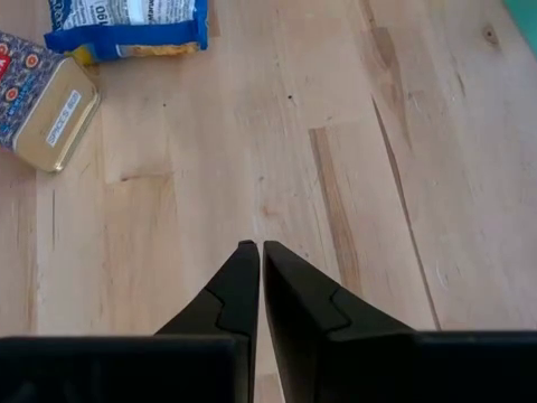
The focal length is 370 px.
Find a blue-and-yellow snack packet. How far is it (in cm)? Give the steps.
Position in the image: (105, 29)
Endpoints: (52, 32), (206, 32)
Size in the image = 206 - 52 = 154 px
Actual size ~ 9.5 cm
Depth = focal length * actual size / size in the image = 370 * 9.5 / 154 = 22.8 cm
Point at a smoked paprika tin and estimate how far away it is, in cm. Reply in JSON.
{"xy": [3, 91], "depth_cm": 20.3}
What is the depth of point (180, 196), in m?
0.22
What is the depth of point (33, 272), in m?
0.22
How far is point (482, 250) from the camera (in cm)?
20.0
